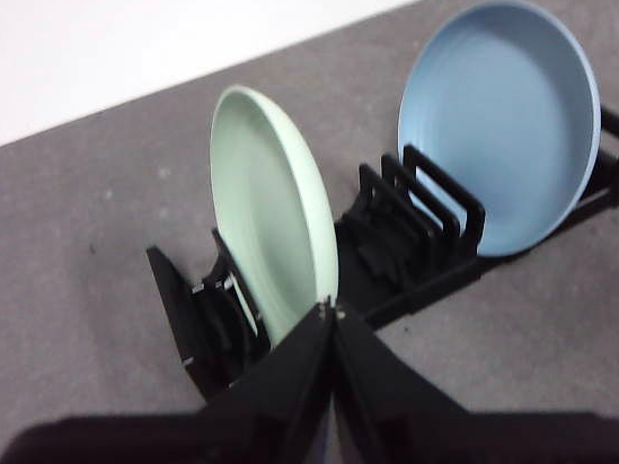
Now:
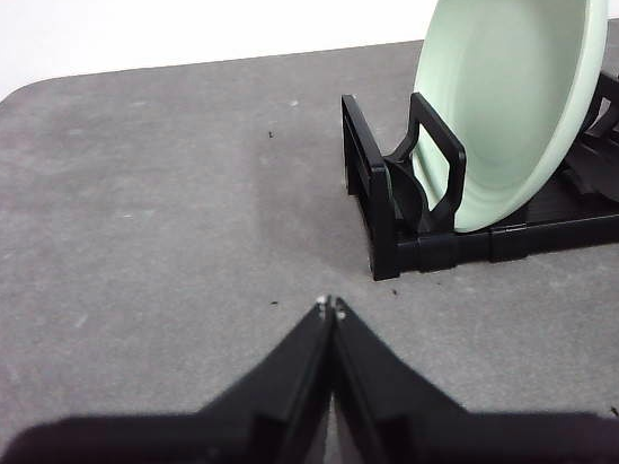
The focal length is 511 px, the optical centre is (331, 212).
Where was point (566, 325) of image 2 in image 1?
hidden
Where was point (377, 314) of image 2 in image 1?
hidden
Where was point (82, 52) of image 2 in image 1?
out of view
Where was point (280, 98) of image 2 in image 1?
[93, 190]
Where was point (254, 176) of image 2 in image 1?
[87, 316]
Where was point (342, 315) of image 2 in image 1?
on the gripper
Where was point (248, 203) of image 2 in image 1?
[88, 356]
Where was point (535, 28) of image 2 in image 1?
[292, 185]
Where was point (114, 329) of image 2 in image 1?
out of view
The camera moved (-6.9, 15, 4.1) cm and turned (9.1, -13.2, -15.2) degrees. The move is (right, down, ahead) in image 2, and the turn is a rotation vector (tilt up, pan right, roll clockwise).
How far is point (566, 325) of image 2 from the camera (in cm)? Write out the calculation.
In image 1: hidden, so can't triangulate
Depth by eye ≈ 27.5 cm
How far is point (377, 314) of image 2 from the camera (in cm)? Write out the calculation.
In image 1: hidden, so can't triangulate
Depth by eye ≈ 29.3 cm
